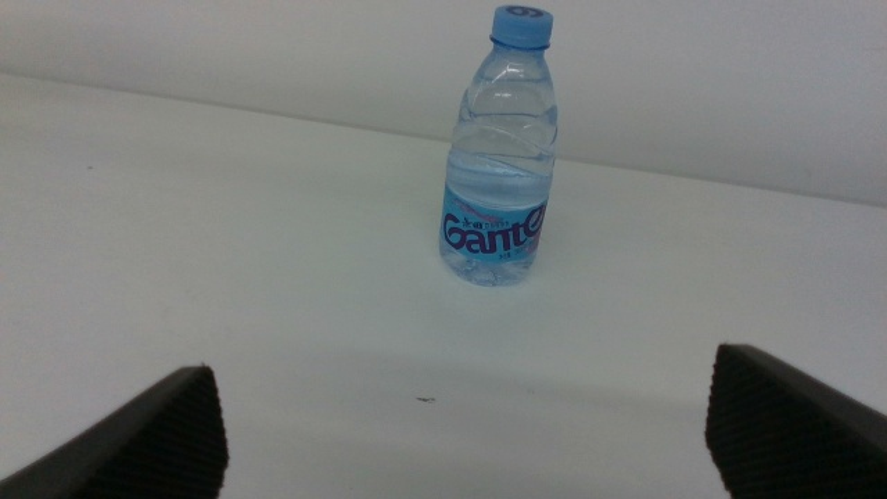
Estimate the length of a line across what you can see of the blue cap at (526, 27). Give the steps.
Physical size ~ 2.9 cm
Endpoints: (493, 22), (550, 31)
Size in the image = sqrt((550 - 493)**2 + (31 - 22)**2) = 58 px
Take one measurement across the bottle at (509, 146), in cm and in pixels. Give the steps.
Physical size ~ 5.7 cm
Endpoints: (453, 139), (553, 152)
Size in the image = sqrt((553 - 453)**2 + (152 - 139)**2) = 101 px
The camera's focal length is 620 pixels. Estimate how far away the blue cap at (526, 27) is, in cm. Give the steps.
Distance = focal length * physical size / size in the image = 620 * 2.9 / 58 = 31.0 cm
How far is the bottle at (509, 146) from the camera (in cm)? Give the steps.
Distance = focal length * physical size / size in the image = 620 * 5.7 / 101 = 35.0 cm
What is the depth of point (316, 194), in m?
0.475
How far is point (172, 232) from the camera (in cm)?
41.3
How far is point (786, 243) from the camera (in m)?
0.490
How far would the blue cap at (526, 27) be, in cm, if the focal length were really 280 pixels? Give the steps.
Distance = focal length * physical size / size in the image = 280 * 2.9 / 58 = 14.0 cm
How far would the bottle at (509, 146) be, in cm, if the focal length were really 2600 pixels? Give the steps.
Distance = focal length * physical size / size in the image = 2600 * 5.7 / 101 = 146.7 cm
